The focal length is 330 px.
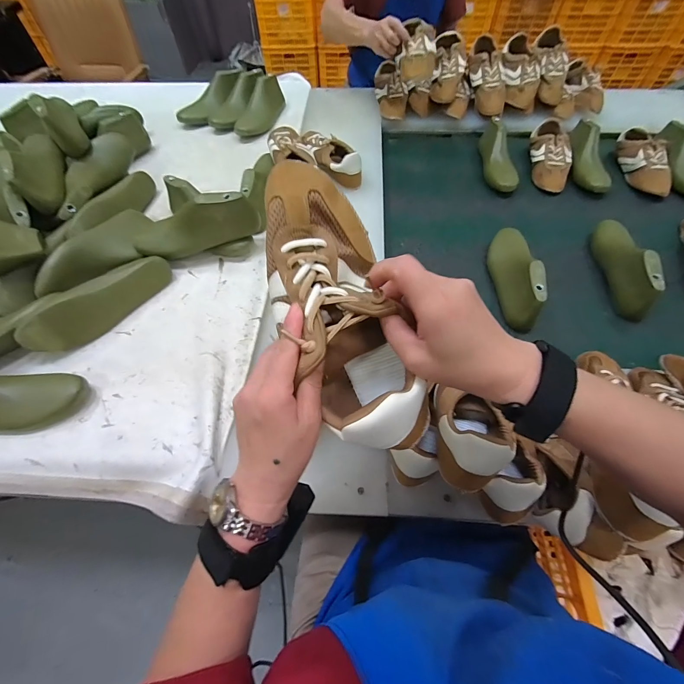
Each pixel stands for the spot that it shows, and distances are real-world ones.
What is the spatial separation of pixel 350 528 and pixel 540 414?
459mm

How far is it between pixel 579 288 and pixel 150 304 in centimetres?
90.1

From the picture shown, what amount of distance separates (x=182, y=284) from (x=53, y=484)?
397 millimetres

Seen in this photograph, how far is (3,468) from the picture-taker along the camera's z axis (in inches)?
19.36

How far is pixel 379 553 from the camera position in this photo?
0.444m

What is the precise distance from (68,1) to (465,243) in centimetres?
222.9

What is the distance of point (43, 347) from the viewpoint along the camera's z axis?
56.7 centimetres

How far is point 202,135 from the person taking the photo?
1031mm

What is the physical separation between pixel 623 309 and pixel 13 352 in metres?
1.177

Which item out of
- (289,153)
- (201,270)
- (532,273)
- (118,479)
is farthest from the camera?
(289,153)

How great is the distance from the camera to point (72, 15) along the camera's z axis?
1601 mm

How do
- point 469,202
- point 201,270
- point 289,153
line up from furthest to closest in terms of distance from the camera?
1. point 469,202
2. point 289,153
3. point 201,270

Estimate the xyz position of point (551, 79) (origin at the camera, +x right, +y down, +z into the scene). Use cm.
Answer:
(61.7, -77.2, 97.4)

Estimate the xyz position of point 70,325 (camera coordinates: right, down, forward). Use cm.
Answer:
(-47.1, -2.9, 57.6)

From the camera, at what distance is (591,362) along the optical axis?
1.527 ft

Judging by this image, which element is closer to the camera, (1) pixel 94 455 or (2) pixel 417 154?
(1) pixel 94 455

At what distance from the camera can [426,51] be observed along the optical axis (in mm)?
829

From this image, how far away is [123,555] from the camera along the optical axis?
1249mm

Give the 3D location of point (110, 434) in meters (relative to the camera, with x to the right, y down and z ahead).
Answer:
(-0.357, 0.143, 0.511)

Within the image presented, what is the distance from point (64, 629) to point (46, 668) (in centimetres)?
9.1

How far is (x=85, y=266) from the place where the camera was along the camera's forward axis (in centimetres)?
63.1

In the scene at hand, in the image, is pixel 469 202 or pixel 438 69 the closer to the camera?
pixel 469 202
